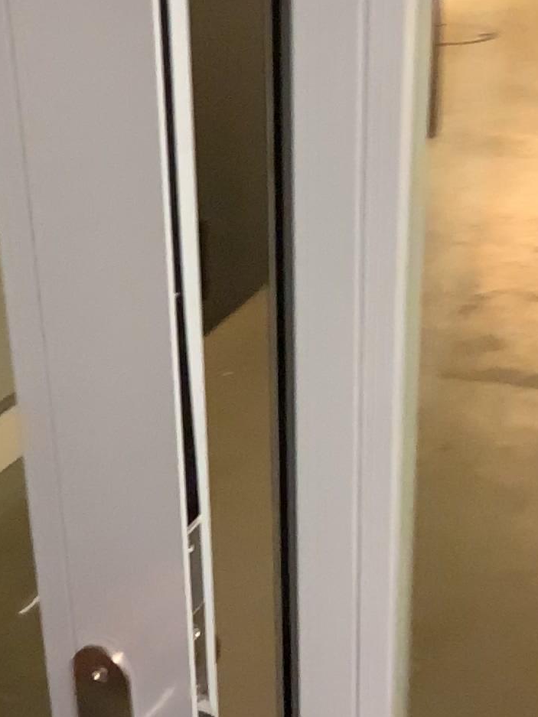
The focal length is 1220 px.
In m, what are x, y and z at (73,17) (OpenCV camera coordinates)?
(-0.08, -0.14, 0.48)

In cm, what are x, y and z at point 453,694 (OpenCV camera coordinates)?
(39, 70, 263)

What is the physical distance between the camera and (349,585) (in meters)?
0.71

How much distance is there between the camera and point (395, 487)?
0.69 meters

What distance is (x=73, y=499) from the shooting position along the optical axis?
23.6 inches

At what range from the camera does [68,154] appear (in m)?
0.51

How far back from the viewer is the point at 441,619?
8.97 ft

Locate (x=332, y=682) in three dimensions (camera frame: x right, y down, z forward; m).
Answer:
(0.04, 0.19, 0.75)

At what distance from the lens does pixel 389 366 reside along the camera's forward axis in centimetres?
66

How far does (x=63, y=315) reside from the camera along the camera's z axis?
553mm

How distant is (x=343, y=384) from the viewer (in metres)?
0.66

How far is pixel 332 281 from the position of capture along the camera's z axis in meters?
0.65
